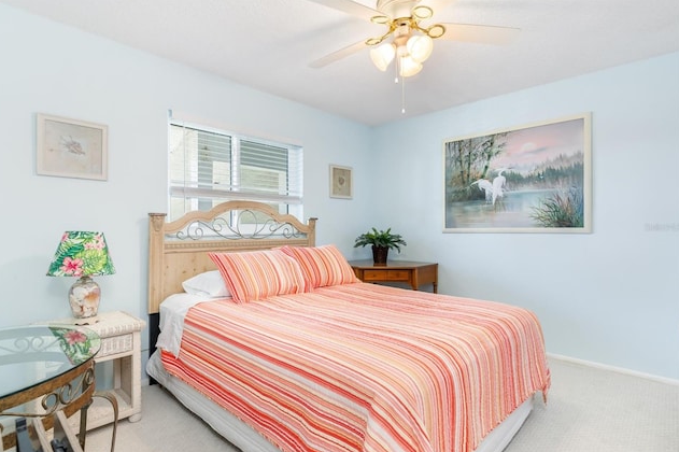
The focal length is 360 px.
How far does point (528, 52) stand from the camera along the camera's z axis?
2654mm

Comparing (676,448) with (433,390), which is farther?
(676,448)

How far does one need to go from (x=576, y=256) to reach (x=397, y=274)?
1.58m

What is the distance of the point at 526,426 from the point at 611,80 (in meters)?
2.72

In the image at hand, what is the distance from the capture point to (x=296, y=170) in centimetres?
379

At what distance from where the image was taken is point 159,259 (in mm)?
2687

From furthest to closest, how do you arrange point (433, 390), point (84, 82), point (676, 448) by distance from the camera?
1. point (84, 82)
2. point (676, 448)
3. point (433, 390)

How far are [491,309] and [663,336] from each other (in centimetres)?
166

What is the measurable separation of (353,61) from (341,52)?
2.41 feet

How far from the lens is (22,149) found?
219 cm

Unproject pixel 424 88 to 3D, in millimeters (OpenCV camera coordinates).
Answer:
(781, -1259, 3345)

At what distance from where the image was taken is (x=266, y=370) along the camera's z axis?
161cm

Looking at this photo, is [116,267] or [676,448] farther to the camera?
[116,267]

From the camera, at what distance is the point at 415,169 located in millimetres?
4195

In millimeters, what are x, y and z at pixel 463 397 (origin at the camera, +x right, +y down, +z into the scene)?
(506, 701, 1484)

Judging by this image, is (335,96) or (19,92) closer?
(19,92)

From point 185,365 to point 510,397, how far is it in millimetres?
1821

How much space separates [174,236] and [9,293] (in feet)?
3.37

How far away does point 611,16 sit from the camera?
2198mm

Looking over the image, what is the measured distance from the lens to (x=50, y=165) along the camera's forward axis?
2270 millimetres

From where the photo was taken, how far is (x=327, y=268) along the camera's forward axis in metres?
3.07

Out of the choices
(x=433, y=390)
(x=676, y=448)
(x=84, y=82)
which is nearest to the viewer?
(x=433, y=390)

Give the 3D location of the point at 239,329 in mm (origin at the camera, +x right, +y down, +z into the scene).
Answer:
(-525, 545, 1905)
